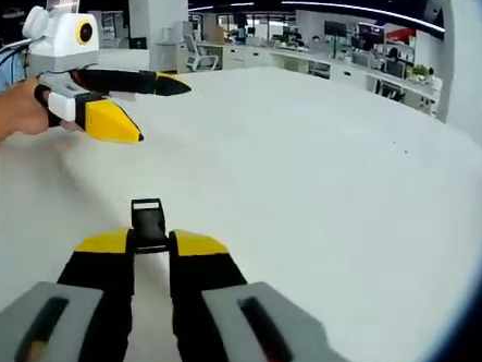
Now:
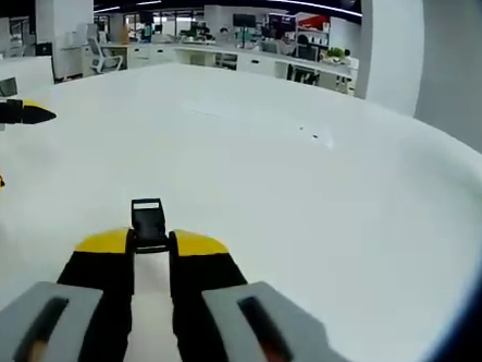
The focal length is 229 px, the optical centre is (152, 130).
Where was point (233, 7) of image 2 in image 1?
[324, 13]
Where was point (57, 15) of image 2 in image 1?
[151, 11]
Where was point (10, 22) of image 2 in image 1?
[102, 15]
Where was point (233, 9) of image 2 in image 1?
[324, 16]
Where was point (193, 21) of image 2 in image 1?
[285, 26]
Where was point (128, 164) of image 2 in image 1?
[257, 154]
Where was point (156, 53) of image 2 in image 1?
[251, 56]
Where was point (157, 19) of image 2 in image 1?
[250, 21]
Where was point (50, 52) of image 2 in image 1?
[145, 47]
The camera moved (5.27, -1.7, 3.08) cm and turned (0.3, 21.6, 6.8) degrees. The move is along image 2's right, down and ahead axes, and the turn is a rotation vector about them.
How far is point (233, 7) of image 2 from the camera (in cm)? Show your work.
In image 1: (324, 13)
Lens distortion: too large to triangulate
Depth by eye ≈ 453.1 cm
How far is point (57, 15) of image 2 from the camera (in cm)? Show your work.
In image 1: (151, 11)
Lens distortion: too large to triangulate
Depth by eye ≈ 399.7 cm
